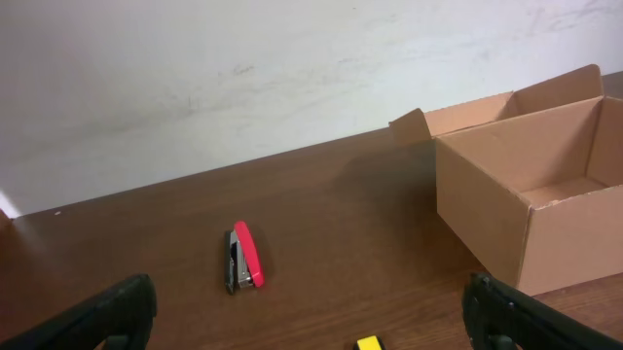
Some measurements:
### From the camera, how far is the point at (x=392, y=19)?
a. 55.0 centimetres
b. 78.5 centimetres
a. 55.0 centimetres

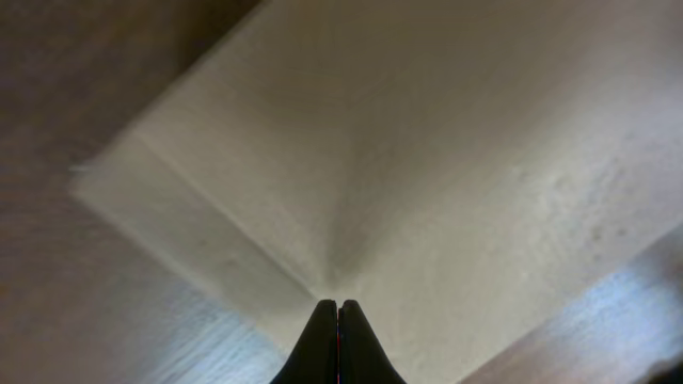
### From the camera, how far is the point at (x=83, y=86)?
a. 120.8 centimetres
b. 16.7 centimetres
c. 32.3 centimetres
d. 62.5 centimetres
b. 16.7 centimetres

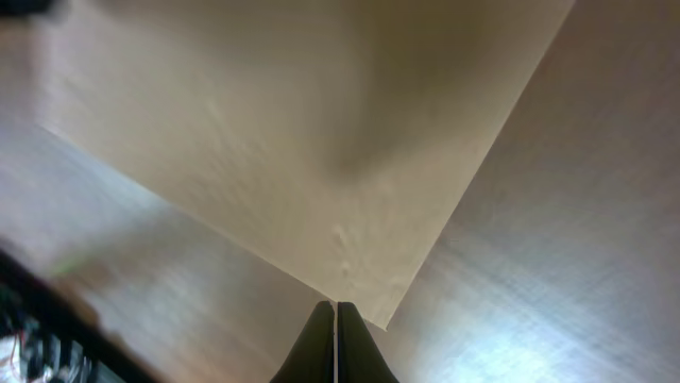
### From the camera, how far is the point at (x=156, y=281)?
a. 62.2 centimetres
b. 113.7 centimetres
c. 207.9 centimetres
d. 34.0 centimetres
d. 34.0 centimetres

